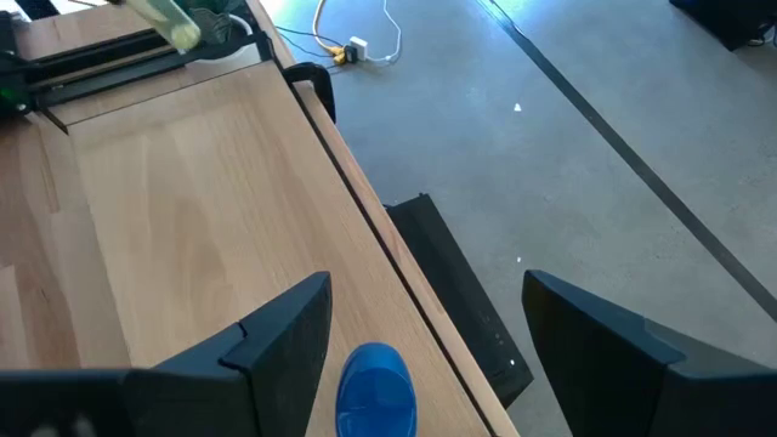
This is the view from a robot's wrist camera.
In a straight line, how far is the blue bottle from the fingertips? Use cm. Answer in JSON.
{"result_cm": 10.6}
